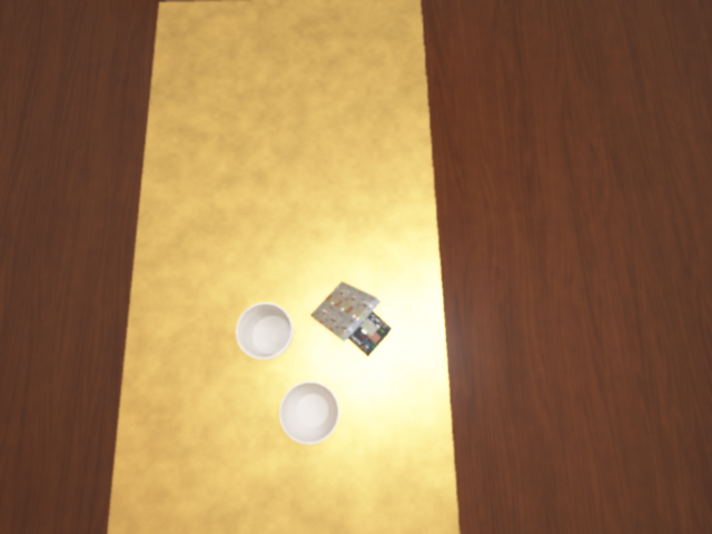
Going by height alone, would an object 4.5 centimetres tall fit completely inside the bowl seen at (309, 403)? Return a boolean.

true

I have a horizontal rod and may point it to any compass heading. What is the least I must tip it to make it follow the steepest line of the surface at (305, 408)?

~0°

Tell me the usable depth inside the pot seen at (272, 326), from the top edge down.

~9.7 centimetres

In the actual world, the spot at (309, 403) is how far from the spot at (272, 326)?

~20.2 centimetres

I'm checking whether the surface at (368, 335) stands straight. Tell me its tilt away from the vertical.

~90°

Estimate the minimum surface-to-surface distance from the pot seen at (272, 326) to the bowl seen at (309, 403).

~7.4 centimetres

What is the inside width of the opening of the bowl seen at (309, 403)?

~12.5 centimetres

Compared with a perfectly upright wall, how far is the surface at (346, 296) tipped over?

~33°

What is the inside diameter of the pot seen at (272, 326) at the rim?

~11.9 centimetres

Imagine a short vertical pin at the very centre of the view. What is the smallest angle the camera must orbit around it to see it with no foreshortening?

~76°

